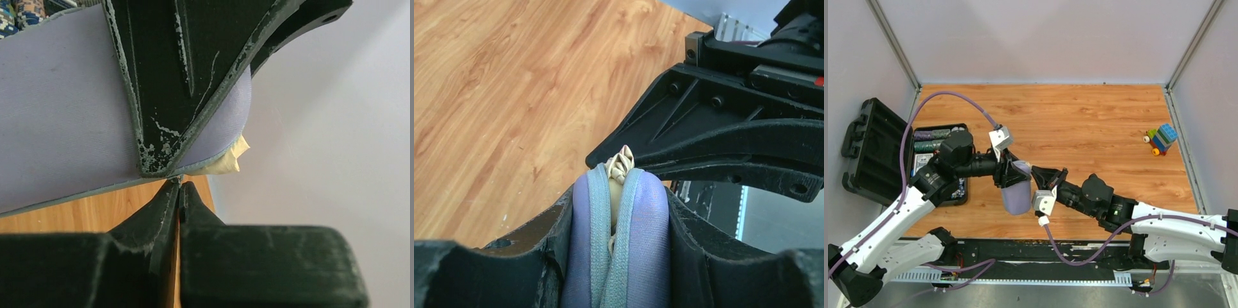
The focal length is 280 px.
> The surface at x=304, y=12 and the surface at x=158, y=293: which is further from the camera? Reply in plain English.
Of the surface at x=304, y=12 and the surface at x=158, y=293, the more remote from the camera is the surface at x=304, y=12.
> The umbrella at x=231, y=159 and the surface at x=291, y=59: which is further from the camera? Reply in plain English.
Of the umbrella at x=231, y=159 and the surface at x=291, y=59, the more remote from the camera is the surface at x=291, y=59.
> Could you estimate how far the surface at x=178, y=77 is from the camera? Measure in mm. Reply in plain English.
The surface at x=178, y=77 has a depth from the camera of 99 millimetres.
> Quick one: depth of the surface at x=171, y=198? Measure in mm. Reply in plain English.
The surface at x=171, y=198 lies at roughly 113 millimetres from the camera.
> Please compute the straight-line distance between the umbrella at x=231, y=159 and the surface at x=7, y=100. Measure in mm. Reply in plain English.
The actual distance between the umbrella at x=231, y=159 and the surface at x=7, y=100 is close to 93 millimetres.
